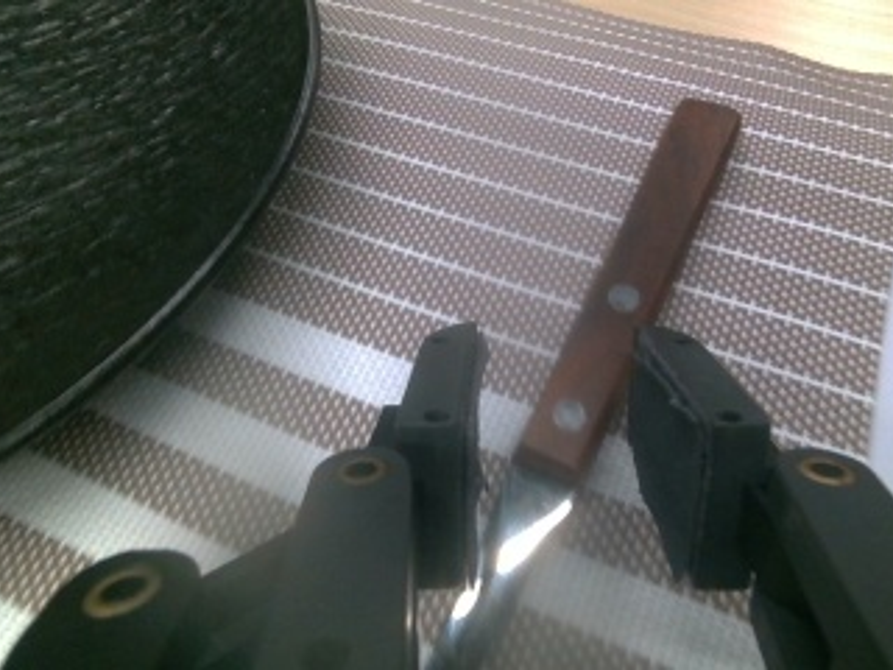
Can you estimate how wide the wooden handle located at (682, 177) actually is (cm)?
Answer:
around 1.4 cm
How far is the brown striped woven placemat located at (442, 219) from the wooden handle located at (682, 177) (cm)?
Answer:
around 5.4 cm
